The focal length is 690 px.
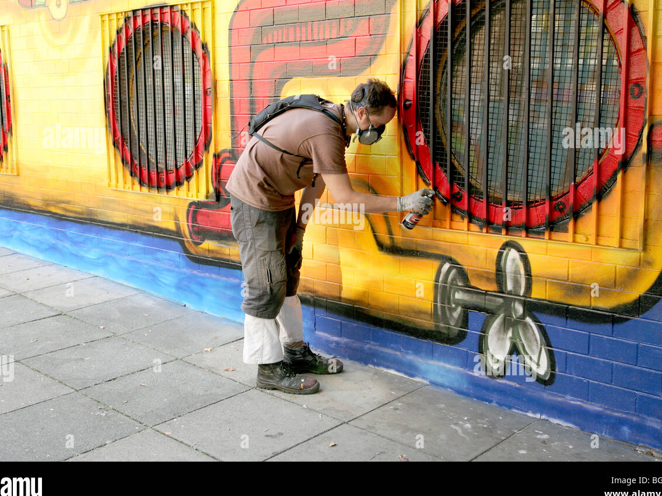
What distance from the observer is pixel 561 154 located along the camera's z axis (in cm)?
385

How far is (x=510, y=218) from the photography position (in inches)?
161

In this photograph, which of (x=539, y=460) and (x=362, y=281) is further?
(x=362, y=281)

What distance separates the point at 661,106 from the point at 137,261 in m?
5.00

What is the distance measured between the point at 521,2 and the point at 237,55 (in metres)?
2.47

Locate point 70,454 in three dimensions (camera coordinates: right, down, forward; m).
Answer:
(-1.41, 1.12, 3.77)

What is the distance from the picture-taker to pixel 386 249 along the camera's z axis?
4765 millimetres

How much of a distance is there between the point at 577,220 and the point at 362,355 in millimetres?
1880

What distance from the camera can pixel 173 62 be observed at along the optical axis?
245 inches

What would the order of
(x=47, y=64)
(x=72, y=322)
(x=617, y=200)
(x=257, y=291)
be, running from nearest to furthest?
(x=617, y=200), (x=257, y=291), (x=72, y=322), (x=47, y=64)

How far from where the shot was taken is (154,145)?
6.49m

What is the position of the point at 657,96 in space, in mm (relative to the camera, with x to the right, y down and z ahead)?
(1628, -757, 3458)

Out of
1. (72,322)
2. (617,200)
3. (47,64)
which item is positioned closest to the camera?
(617,200)

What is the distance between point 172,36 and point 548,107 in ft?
12.1

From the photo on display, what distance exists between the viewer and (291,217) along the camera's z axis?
4.61 m

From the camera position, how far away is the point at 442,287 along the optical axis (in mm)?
4477

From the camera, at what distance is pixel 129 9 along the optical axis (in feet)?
21.2

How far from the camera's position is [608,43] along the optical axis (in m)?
3.63

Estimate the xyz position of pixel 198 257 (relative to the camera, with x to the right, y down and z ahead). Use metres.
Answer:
(-1.19, 0.08, 6.23)

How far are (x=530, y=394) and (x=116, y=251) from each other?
14.9 feet

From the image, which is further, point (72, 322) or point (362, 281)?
point (72, 322)

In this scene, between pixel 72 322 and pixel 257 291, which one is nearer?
pixel 257 291

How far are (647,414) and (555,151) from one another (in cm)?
150
